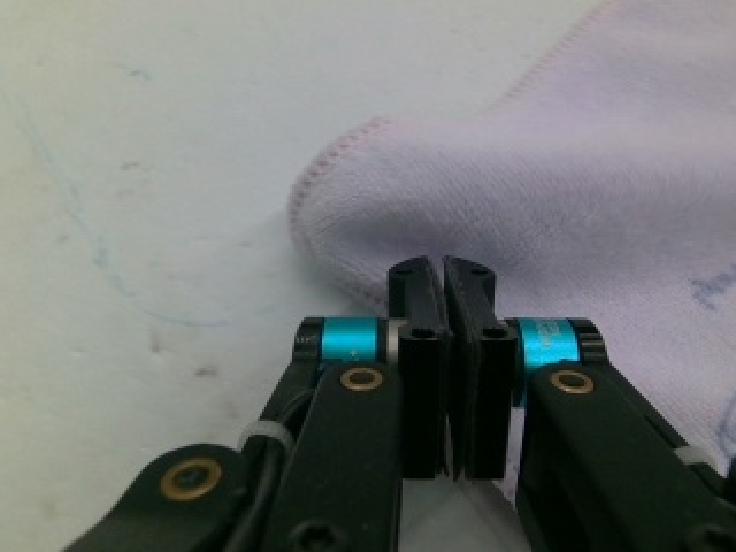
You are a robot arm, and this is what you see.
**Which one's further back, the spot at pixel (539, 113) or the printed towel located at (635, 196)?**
the spot at pixel (539, 113)

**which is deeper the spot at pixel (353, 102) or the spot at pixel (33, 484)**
the spot at pixel (353, 102)

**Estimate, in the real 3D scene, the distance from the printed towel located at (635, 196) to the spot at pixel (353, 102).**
3.2 inches

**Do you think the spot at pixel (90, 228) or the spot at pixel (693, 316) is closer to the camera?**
the spot at pixel (693, 316)

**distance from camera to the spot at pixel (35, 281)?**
5.1 inches

